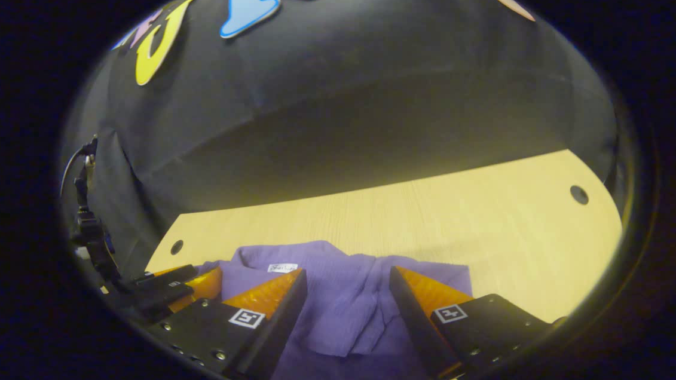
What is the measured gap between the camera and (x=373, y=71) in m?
0.20

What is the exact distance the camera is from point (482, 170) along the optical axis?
0.27m

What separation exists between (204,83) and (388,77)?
31.0 cm

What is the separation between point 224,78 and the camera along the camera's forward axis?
8.66 inches

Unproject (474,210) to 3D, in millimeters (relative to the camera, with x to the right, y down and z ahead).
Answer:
(186, 33, 214)

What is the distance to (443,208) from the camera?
0.24m

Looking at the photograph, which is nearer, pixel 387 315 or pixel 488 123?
pixel 387 315

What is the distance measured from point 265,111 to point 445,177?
32.0 cm

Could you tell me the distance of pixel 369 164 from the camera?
30.5cm

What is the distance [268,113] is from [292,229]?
8.45 inches

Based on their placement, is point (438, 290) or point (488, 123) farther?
point (488, 123)

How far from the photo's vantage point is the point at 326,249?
0.22m

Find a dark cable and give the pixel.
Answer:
(66, 171)

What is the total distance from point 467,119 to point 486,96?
0.192 feet

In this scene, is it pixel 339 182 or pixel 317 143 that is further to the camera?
pixel 339 182

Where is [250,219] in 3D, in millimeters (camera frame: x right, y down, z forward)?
(-188, 72, 375)

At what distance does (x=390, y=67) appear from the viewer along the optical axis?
0.629 feet

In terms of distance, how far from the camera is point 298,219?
32.7 cm
